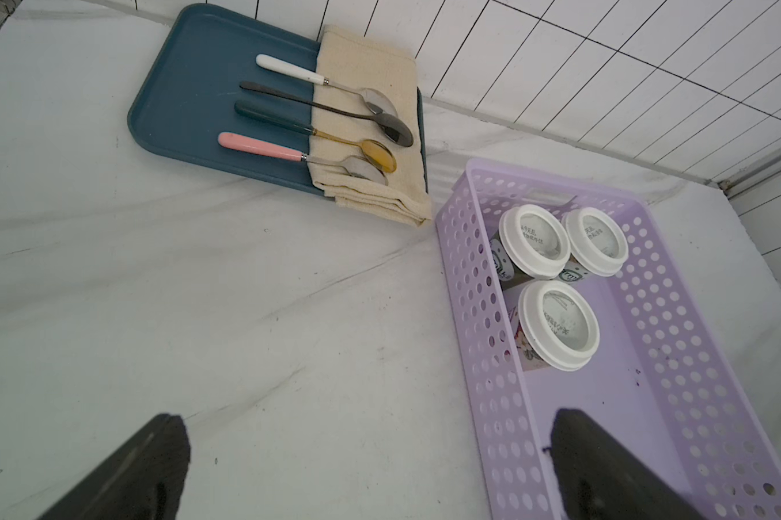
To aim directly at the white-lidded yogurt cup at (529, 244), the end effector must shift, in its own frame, down.
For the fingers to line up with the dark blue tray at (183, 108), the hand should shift 17 cm to the left.
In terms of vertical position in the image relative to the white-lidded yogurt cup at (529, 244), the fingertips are further down.
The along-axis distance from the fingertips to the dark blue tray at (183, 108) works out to 33 cm.
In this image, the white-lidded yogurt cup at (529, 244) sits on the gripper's right.
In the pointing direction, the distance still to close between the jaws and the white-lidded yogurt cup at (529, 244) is 24 cm.
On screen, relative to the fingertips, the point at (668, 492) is lower.
